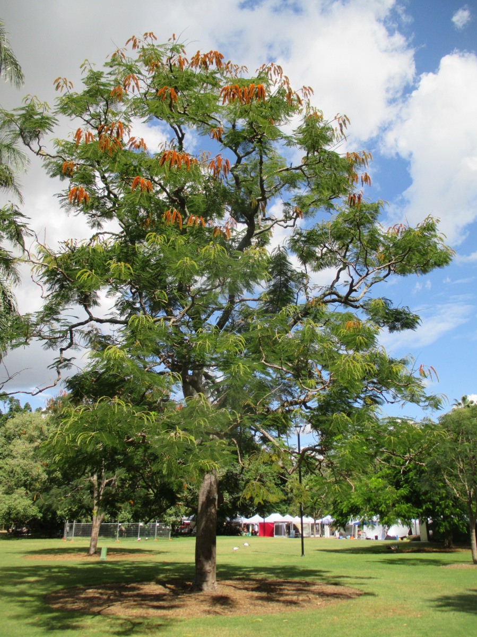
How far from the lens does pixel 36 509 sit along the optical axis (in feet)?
106

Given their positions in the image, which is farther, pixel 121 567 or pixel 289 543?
pixel 289 543

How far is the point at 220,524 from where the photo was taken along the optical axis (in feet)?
45.9

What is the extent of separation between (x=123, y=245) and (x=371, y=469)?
6400 mm

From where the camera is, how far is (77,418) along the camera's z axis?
20.2ft

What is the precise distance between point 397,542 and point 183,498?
24968mm

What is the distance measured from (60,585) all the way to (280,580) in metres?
5.72

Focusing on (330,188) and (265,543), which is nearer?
(330,188)

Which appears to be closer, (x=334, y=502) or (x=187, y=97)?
(x=187, y=97)

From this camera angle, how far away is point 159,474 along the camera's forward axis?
7.51 meters

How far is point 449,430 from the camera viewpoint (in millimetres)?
15022

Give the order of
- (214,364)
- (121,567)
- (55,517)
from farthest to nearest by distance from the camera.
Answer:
(55,517) → (121,567) → (214,364)

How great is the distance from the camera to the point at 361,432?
815 cm

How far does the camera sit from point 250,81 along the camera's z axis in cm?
931

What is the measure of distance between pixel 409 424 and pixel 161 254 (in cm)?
523

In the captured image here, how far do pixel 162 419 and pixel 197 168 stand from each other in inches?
193

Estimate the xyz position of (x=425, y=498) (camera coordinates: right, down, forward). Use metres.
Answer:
(9.32, 8.92, 24.36)

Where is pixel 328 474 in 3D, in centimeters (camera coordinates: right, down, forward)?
(168, 290, 910)

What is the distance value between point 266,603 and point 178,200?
8.53m

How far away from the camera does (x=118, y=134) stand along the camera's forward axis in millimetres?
8898

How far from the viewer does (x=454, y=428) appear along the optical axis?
16982mm

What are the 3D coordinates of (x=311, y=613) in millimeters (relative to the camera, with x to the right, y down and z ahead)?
(1303, 5280, 8784)

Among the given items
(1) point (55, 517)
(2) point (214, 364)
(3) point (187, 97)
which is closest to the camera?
(2) point (214, 364)
